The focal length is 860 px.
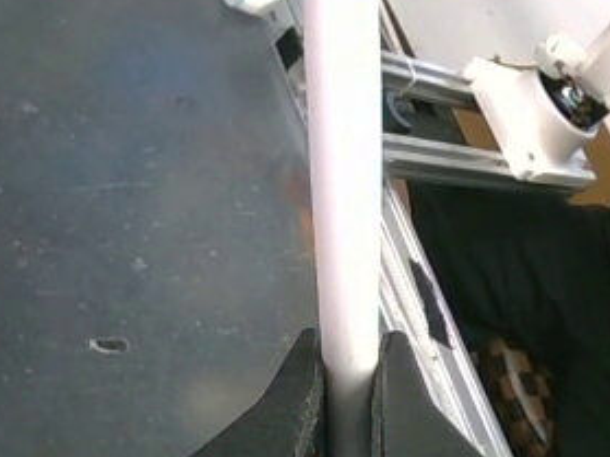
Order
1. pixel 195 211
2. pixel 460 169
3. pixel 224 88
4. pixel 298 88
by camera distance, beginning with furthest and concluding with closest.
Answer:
pixel 460 169, pixel 298 88, pixel 224 88, pixel 195 211

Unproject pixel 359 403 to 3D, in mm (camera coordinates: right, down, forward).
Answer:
(8, 25, 124)

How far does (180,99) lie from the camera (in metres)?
0.680

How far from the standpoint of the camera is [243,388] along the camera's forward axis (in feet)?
1.868

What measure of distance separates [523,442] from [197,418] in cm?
58.1

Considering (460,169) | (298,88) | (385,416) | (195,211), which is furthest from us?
(460,169)

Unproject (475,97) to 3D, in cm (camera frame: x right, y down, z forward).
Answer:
(19.7, -15.0, 97.1)

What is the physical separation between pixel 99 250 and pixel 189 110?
16.6 centimetres

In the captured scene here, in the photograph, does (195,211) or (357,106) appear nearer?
(357,106)

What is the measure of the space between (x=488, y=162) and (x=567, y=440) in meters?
0.342

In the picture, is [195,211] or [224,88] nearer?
[195,211]

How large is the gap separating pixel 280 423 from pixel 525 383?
96.4 centimetres

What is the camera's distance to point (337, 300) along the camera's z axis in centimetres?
12.0

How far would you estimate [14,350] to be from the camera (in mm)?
484

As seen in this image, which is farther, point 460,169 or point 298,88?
point 460,169

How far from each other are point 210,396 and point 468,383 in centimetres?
26.9

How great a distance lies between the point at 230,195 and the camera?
658 millimetres

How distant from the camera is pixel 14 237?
52.2 cm

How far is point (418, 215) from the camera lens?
101.3 cm

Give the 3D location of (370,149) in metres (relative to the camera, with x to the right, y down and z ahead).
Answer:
(0.009, -0.011, 0.116)

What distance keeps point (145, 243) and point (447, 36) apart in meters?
1.911

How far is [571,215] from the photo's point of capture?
1050 mm

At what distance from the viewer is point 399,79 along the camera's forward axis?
873 millimetres
